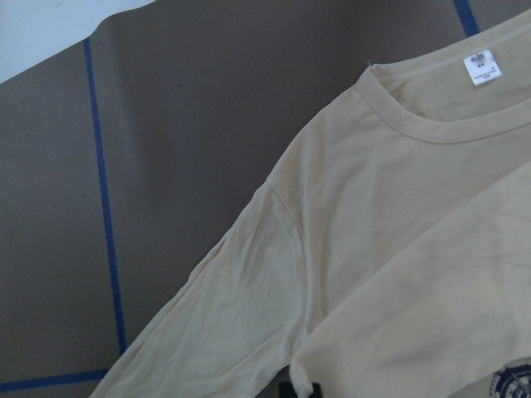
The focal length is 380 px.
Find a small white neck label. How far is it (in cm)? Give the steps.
Location: (482, 66)
Edges: (476, 53), (488, 80)
Apparent size = sqrt((488 - 476)^2 + (80 - 53)^2) = 30 px
Actual size ≈ 2.5 cm
Distance from the camera = focal length * actual size / apparent size = 380 * 2.5 / 30 = 31.7 cm
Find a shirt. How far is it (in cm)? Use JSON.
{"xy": [404, 252], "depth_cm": 25.5}
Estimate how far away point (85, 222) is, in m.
0.444
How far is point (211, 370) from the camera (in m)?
0.358
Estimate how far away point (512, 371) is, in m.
0.273
